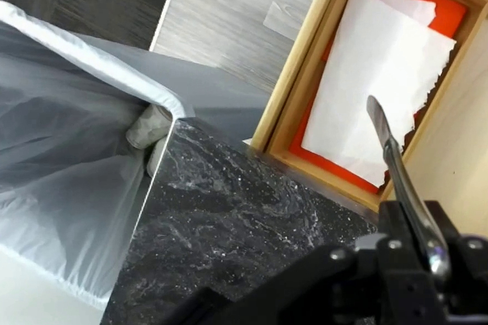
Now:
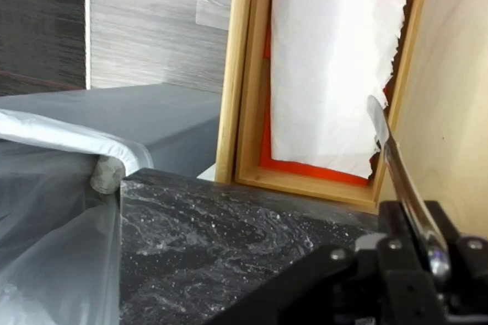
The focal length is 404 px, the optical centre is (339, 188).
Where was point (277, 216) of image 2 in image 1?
[295, 186]
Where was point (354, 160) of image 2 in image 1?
[371, 168]
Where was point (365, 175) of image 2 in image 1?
[377, 185]
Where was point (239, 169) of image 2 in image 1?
[271, 146]
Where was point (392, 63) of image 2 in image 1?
[427, 95]
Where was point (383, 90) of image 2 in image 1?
[414, 115]
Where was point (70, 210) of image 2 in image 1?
[102, 151]
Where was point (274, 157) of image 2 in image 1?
[303, 146]
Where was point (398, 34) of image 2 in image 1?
[440, 72]
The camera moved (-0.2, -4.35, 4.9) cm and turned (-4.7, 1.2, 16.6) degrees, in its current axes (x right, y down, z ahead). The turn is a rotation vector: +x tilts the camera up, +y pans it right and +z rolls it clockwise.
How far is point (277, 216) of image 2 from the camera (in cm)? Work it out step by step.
In image 1: (295, 186)
Lens distortion: small
Without the rotation = (295, 186) rotated by (4.7, -1.2, -16.6) degrees = (283, 167)
Shift in y = 167 − 216 = -49 px
Pixels from centre = 167 − 188 = -21 px
Depth = (focal length × move down − pixels from centre × move ahead) / shift = (404 × (-4.35) − (-21) × 4.9) / (-49) = (-1757.4 − (-102.9)) / (-49) = -1654.5 / (-49) = 33.8 cm
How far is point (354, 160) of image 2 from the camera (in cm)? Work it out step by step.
In image 1: (371, 168)
Lens distortion: small
Without the rotation = (371, 168) rotated by (4.7, -1.2, -16.6) degrees = (351, 128)
Shift in y = 128 − 160 = -32 px
Pixels from centre = 128 − 188 = -60 px
Depth = (focal length × move down − pixels from centre × move ahead) / shift = (404 × (-4.35) − (-60) × 4.9) / (-32) = (-1757.4 − (-294)) / (-32) = -1463.4 / (-32) = 45.7 cm
